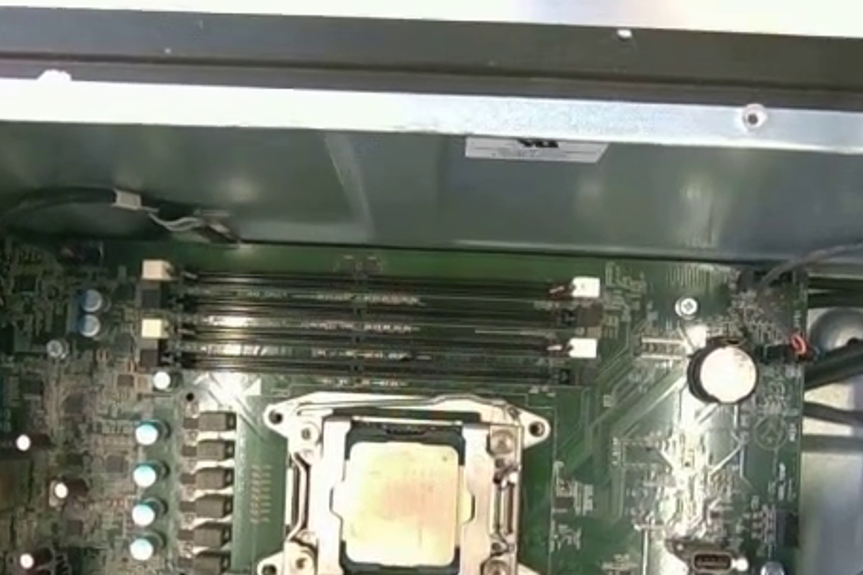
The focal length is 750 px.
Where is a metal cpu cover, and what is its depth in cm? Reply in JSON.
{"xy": [404, 481], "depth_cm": 26.4}
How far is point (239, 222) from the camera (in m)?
0.250
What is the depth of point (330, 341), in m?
0.271
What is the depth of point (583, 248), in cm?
26.4
